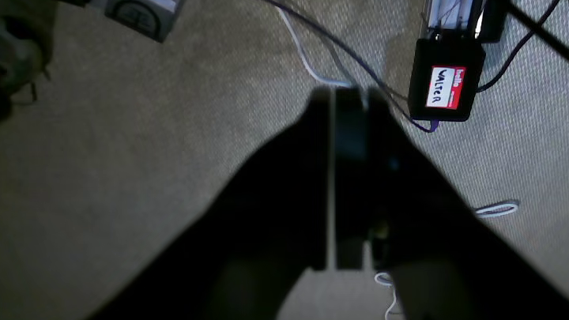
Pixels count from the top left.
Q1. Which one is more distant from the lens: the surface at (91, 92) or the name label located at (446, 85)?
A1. The surface at (91, 92).

